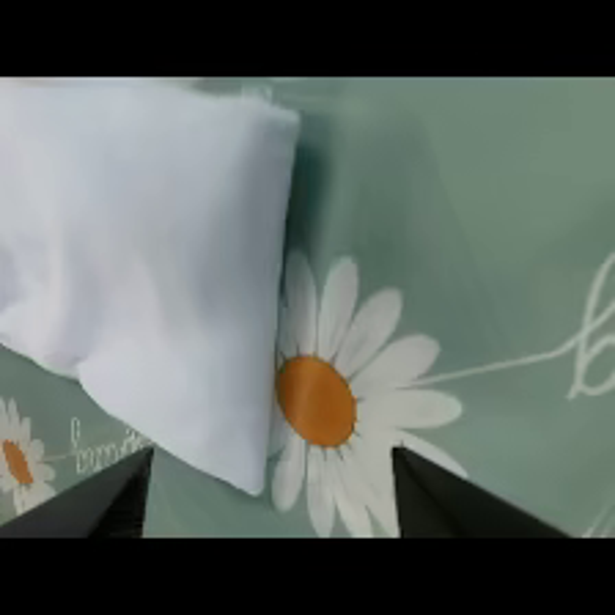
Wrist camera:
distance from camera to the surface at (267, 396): 27.4 centimeters
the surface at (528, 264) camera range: 18.7 centimeters
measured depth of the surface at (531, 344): 19.2 centimeters
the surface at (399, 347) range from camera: 22.5 centimeters
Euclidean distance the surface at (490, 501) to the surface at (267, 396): 13.5 centimeters
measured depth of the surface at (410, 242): 21.2 centimeters
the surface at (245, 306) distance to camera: 25.9 centimeters
